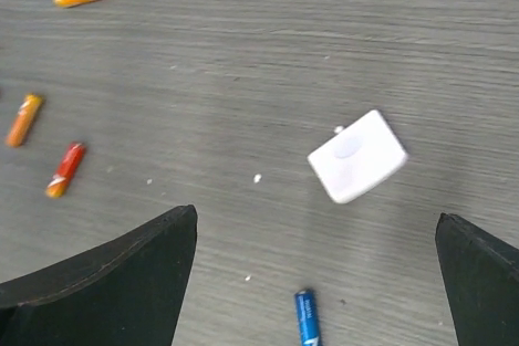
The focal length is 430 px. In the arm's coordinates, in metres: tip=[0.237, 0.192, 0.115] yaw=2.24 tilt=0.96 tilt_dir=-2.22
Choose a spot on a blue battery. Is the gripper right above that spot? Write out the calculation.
Blue battery: at (309, 327)
Where the gripper would land: (377, 210)
Offset right in the image ≈ -0.037 m
Offset up in the image ≈ -0.068 m
Image right, in the arm's axes = (cos(yaw), sin(yaw)) = (cos(2.24), sin(2.24)) = (-0.620, 0.784)
Image up, in the arm's axes = (-sin(yaw), cos(yaw)) = (-0.784, -0.620)
Move = offset right × image right + offset up × image up = -0.037 × (-0.620, 0.784) + (-0.068) × (-0.784, -0.620) = (0.076, 0.013) m
New position = tip + move = (0.237, 0.192) + (0.076, 0.013) = (0.313, 0.205) m
Length of the move = √(0.076² + 0.013²) = 0.077 m
Lined up (within 0.02 m)? 0.077 ≥ 0.02, so no
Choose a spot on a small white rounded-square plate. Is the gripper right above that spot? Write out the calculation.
Small white rounded-square plate: at (356, 158)
Where the gripper would land: (377, 210)
Offset right in the image ≈ -0.010 m
Offset up in the image ≈ 0.029 m
Image right, in the arm's axes = (cos(yaw), sin(yaw)) = (cos(2.24), sin(2.24)) = (-0.620, 0.784)
Image up, in the arm's axes = (-sin(yaw), cos(yaw)) = (-0.784, -0.620)
Move = offset right × image right + offset up × image up = -0.010 × (-0.620, 0.784) + 0.029 × (-0.784, -0.620) = (-0.017, -0.026) m
New position = tip + move = (0.237, 0.192) + (-0.017, -0.026) = (0.220, 0.166) m
Length of the move = √((-0.017)² + (-0.026)²) = 0.031 m
Lined up (within 0.02 m)? 0.031 ≥ 0.02, so no
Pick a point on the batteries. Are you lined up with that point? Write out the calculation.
Batteries: at (67, 170)
Where the gripper would land: (377, 210)
Offset right in the image ≈ -0.218 m
Offset up in the image ≈ 0.022 m
Image right, in the arm's axes = (cos(yaw), sin(yaw)) = (cos(2.24), sin(2.24)) = (-0.620, 0.784)
Image up, in the arm's axes = (-sin(yaw), cos(yaw)) = (-0.784, -0.620)
Move = offset right × image right + offset up × image up = -0.218 × (-0.620, 0.784) + 0.022 × (-0.784, -0.620) = (0.118, -0.185) m
New position = tip + move = (0.237, 0.192) + (0.118, -0.185) = (0.355, 0.007) m
Length of the move = √(0.118² + (-0.185)²) = 0.219 m
Lined up (within 0.02 m)? 0.219 ≥ 0.02, so no
